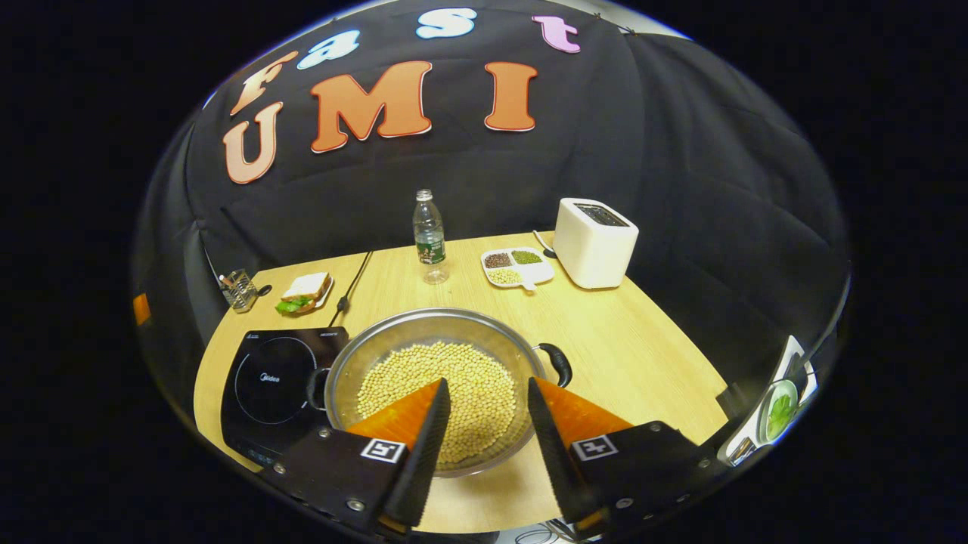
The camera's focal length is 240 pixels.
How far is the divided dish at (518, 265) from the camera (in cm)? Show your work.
Real span ≈ 16.2 cm
Edge pixels: (483, 268), (553, 268)
Apparent span = 553 − 483 = 70 px
Depth = focal length × real span ÷ apparent span = 240 × 16.2 ÷ 70 = 55.5 cm
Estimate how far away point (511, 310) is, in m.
0.45
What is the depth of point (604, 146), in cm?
64.4
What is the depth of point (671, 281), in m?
0.68
